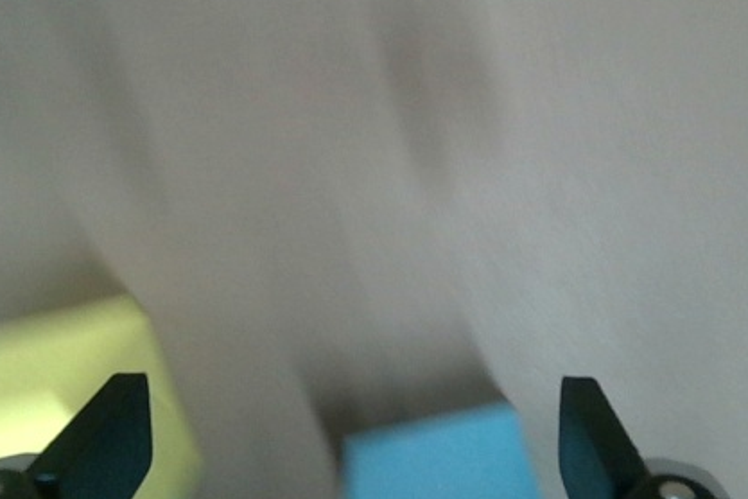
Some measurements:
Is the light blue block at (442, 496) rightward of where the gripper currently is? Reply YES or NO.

YES

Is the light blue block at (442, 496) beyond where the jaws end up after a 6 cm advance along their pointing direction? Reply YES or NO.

NO

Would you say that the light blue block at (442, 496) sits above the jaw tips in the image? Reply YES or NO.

NO

